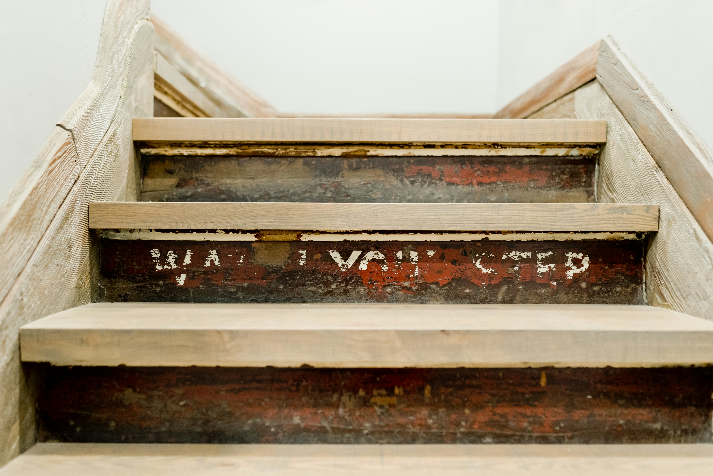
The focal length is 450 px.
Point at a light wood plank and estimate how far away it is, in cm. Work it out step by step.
Location: (367, 214)
Opposite edges: (89, 214), (658, 219)
Apparent size = sqrt((658 - 89)^2 + (219 - 214)^2) = 569 px
Real size ≈ 90.0 cm
Depth = focal length * real size / apparent size = 450 * 90.0 / 569 = 71.2 cm
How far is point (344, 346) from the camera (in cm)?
57.3
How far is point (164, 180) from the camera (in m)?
0.86
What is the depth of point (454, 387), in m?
0.62
